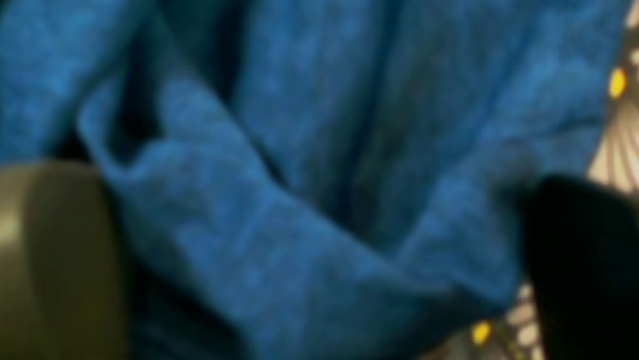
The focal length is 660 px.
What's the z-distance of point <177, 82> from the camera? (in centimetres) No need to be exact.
It's about 10 cm away.
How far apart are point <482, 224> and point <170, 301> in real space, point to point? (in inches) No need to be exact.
Around 2 in, point to point.
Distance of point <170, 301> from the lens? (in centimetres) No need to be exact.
It's roughly 10 cm from the lens.
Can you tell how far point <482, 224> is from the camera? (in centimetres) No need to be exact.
Point <482, 224> sits about 10 cm away.
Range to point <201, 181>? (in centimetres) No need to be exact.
About 9 cm.
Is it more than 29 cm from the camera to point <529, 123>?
No.
